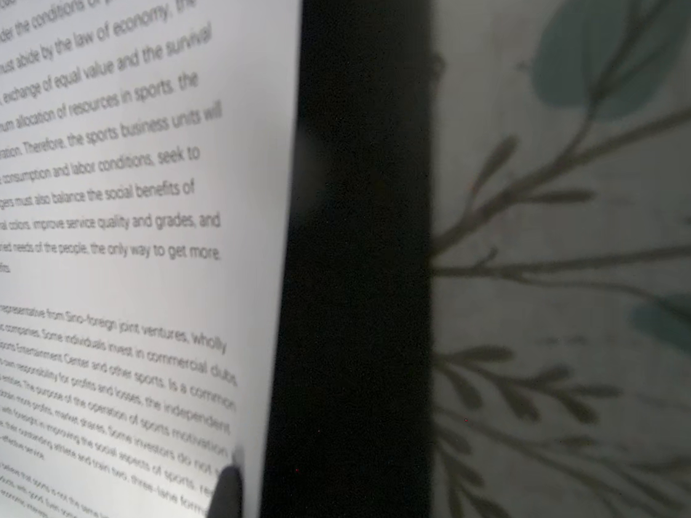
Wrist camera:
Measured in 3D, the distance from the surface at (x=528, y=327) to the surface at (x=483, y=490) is 29 mm.
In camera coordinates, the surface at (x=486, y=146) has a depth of 67 mm.
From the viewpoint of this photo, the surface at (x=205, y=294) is 86 mm away.
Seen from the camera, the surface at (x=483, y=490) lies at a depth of 78 mm.
